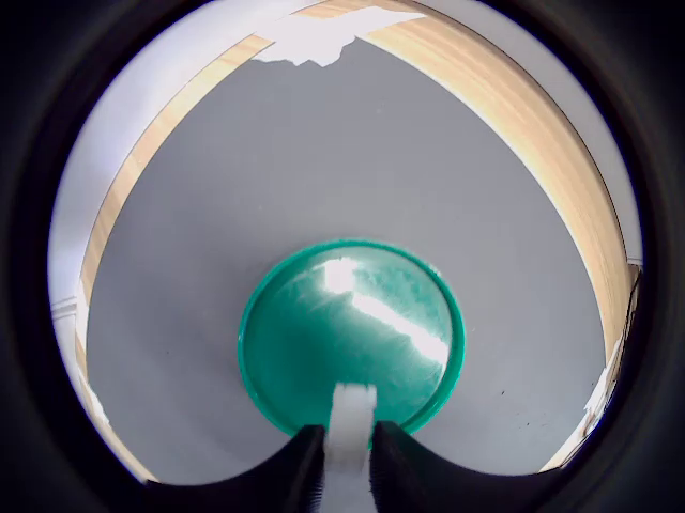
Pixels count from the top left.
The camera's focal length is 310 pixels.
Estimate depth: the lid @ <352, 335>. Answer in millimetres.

107 millimetres

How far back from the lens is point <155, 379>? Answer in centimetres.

10.9 centimetres

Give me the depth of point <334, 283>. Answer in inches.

4.2 inches

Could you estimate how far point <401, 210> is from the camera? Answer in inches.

4.4 inches

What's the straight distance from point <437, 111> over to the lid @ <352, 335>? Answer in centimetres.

10.1 centimetres

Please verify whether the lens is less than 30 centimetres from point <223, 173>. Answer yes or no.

Yes

